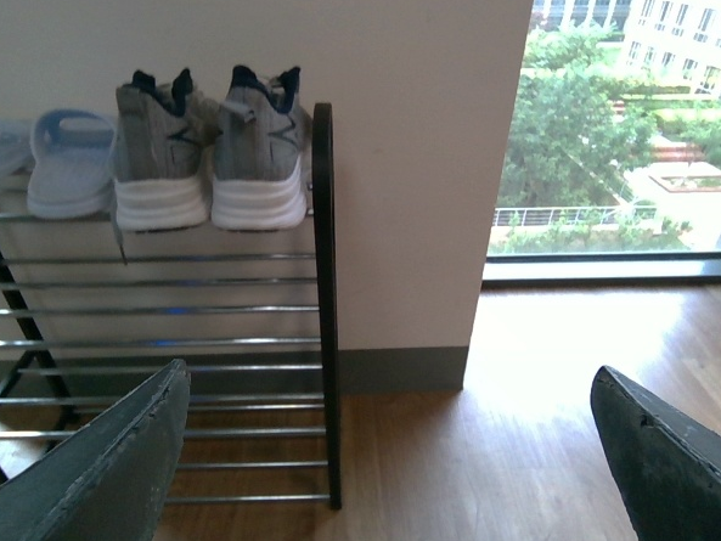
| depth at the spot at pixel 276,137 (cm) | 42.1 |
| further back: the spot at pixel 702,439 or the spot at pixel 530,249 | spot at pixel 530,249 |
| camera-to-spot at pixel 196,212 distance (cm) | 45.6 |
| depth to the spot at pixel 136,91 (cm) | 41.1 |
